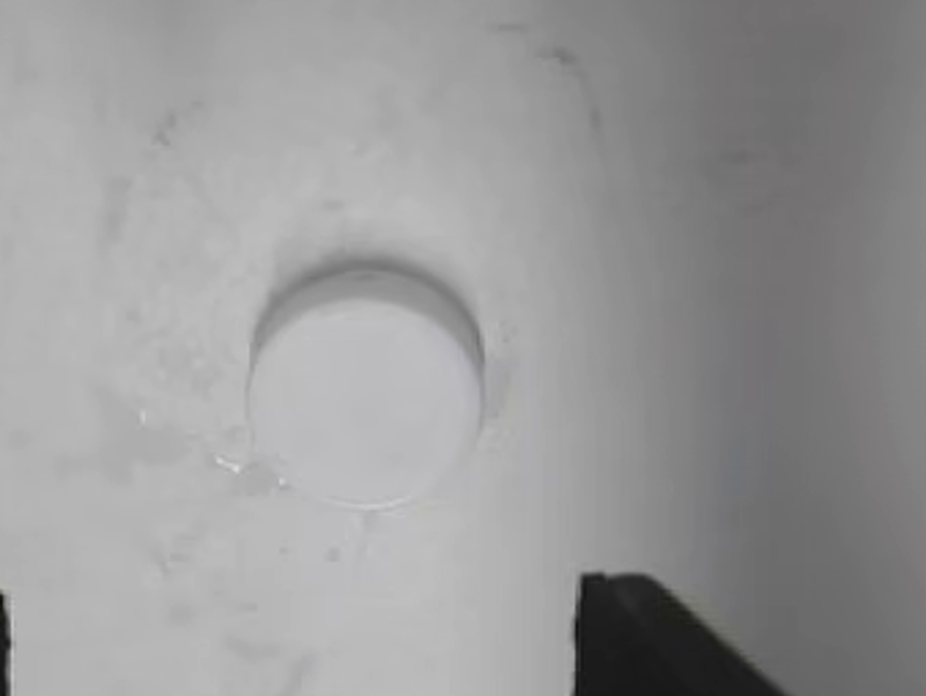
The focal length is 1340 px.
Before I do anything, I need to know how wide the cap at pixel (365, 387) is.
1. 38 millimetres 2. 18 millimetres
1.

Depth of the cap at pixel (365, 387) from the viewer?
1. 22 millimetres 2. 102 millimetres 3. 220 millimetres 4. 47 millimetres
3.

